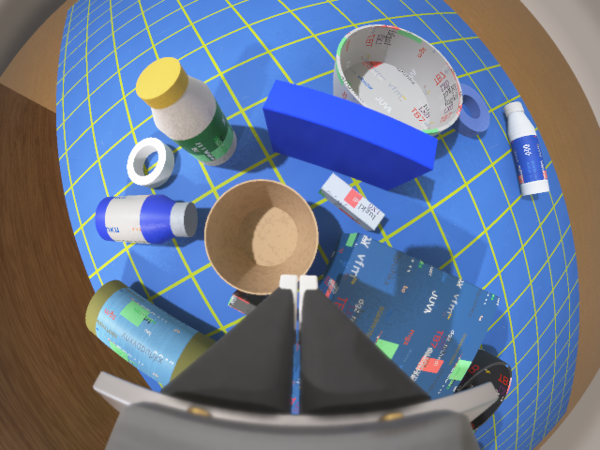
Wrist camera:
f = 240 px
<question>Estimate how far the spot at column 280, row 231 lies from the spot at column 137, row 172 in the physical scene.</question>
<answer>157 mm</answer>
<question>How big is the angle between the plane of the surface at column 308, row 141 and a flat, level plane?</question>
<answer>90°</answer>
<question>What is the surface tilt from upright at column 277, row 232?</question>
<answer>90°</answer>
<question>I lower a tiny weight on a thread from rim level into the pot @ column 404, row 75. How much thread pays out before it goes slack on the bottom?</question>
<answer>54 mm</answer>
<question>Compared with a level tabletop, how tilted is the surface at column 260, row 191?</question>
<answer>77°</answer>
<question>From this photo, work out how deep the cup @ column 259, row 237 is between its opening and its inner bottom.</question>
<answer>51 mm</answer>
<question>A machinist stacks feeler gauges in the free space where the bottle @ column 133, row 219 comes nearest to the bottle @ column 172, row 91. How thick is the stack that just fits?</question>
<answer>38 mm</answer>
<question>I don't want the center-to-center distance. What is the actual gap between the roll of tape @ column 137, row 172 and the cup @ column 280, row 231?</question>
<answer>84 mm</answer>
